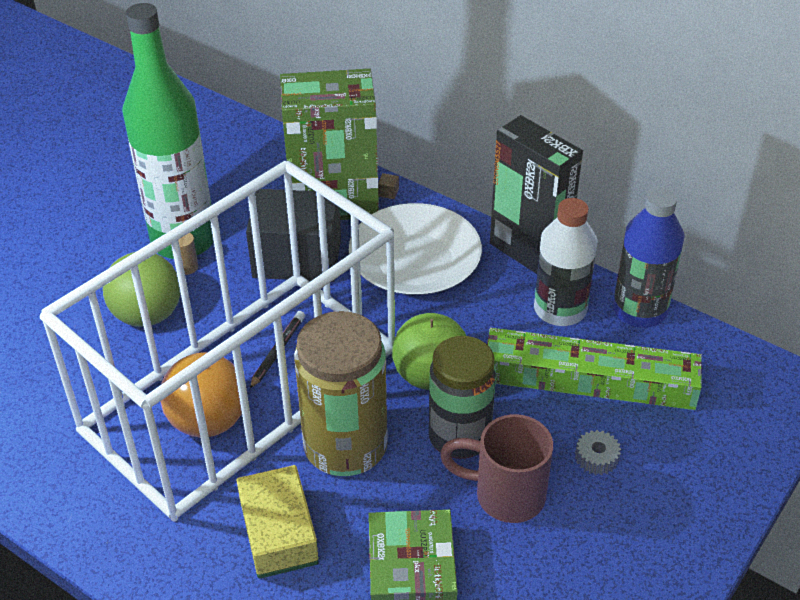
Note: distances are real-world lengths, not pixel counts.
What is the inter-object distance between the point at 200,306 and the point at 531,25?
24.51 inches

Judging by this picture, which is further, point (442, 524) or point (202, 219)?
point (202, 219)

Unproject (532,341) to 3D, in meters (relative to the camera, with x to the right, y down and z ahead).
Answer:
(0.135, 0.042, 1.226)

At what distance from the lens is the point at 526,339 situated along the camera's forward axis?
1.228m

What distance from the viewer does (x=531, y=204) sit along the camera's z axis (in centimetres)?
128.7

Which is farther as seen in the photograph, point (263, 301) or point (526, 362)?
point (263, 301)

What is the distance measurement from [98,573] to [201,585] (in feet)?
0.312

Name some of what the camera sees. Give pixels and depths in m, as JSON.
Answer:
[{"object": "jar", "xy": [342, 392], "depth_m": 1.059}, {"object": "box", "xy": [412, 555], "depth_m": 1.059}]

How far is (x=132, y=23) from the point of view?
1174mm

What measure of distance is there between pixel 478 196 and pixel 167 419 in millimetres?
816

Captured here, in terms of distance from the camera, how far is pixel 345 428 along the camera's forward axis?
109.5 cm

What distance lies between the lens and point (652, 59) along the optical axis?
5.018 feet

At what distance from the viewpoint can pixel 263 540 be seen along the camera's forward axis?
105.7cm

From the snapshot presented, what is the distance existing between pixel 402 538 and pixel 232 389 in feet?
0.727

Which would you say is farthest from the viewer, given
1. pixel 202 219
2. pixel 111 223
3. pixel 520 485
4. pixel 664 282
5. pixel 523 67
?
pixel 523 67

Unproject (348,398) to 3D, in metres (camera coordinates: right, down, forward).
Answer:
(-0.046, 0.088, 1.066)

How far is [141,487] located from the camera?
1133 mm

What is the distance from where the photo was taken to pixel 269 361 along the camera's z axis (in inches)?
49.04
